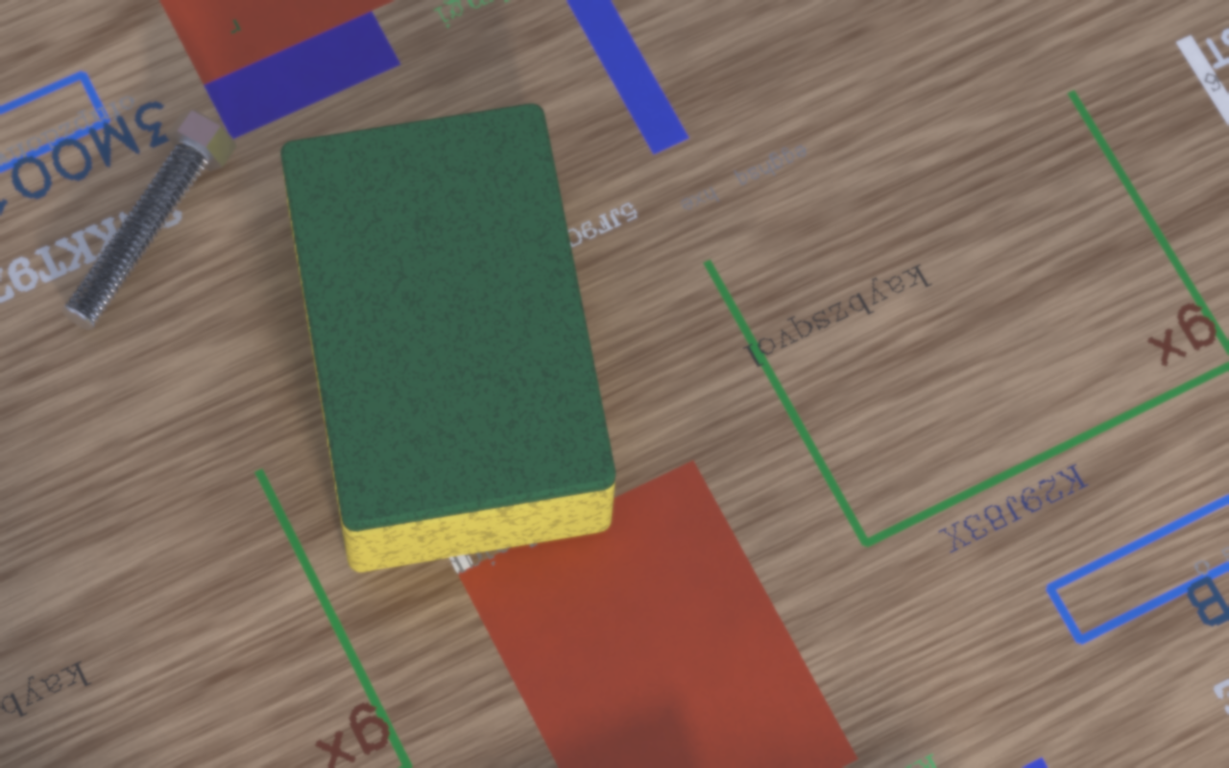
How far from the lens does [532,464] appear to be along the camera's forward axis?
0.83 m

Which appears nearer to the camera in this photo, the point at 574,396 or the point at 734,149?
the point at 574,396

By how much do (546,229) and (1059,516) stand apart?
154 mm

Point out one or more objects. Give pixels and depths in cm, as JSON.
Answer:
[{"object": "sponge", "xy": [448, 337], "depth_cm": 84.2}]

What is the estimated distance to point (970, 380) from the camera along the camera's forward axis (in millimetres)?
887

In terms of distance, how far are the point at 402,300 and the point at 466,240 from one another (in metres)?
0.02

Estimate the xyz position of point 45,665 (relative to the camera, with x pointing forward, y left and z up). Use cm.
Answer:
(85.1, 14.4, -7.2)

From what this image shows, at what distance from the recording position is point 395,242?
0.85m

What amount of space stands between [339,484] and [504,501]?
4.1 cm

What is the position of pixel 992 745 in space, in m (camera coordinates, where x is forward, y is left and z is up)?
(0.852, -0.096, -0.092)

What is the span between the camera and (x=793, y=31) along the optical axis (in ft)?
3.02

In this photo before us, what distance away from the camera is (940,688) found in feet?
2.81

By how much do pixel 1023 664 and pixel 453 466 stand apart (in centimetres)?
15.6

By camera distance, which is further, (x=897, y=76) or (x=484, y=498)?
(x=897, y=76)

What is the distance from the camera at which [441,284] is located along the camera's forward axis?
33.36 inches

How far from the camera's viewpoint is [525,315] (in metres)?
0.84

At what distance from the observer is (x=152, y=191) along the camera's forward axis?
0.89m
